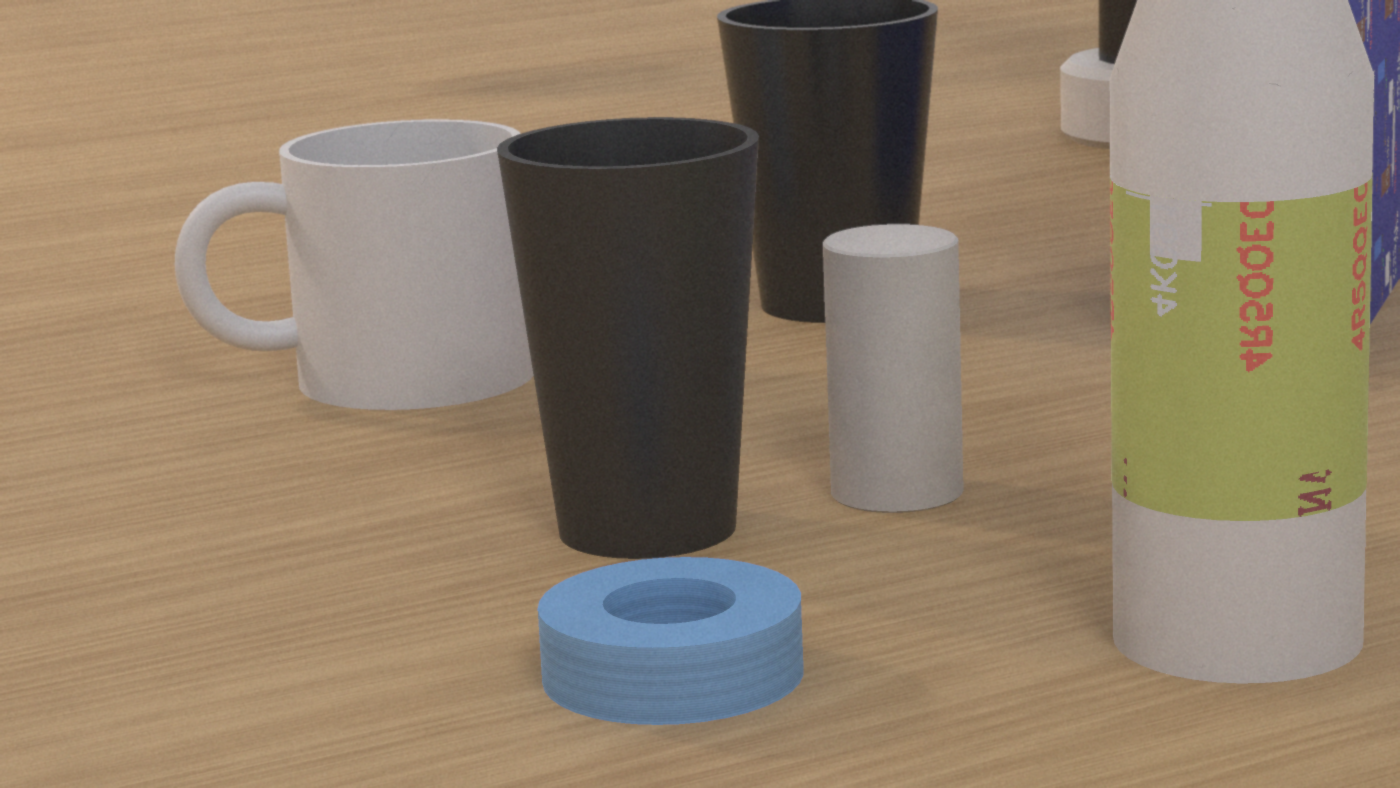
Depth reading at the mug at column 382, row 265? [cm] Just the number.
93.7
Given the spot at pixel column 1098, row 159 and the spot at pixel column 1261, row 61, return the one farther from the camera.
spot at pixel column 1098, row 159
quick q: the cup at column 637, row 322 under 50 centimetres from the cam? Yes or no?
No
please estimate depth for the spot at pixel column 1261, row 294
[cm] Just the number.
66.9
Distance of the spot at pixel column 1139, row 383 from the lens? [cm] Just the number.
68.9
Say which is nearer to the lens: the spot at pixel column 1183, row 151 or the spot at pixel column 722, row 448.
spot at pixel column 1183, row 151
